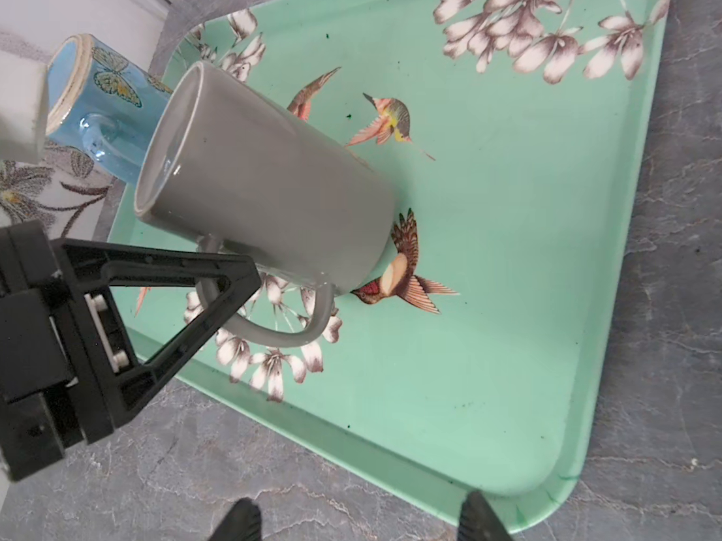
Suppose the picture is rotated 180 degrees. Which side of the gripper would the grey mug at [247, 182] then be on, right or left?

right

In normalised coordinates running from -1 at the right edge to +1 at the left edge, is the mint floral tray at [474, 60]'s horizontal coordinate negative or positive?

negative

